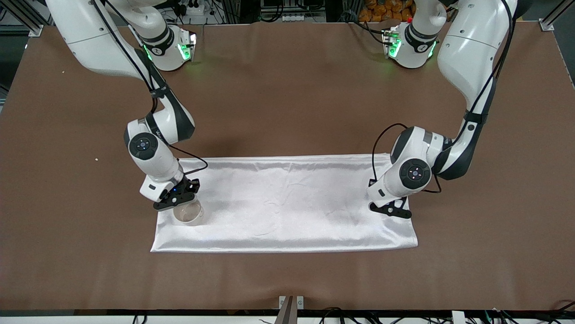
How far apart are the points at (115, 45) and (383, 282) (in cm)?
100.6
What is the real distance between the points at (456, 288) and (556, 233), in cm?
41.0
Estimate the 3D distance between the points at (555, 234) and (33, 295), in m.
1.768
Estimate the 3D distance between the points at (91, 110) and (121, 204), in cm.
44.2
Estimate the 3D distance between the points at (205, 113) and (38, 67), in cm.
80.6
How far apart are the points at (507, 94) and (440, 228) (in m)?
0.650
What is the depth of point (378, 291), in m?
0.961
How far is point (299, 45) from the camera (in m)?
1.290
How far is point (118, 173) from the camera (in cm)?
112.3
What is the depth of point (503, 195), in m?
1.062
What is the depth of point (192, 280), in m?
0.987
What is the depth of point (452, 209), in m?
1.049
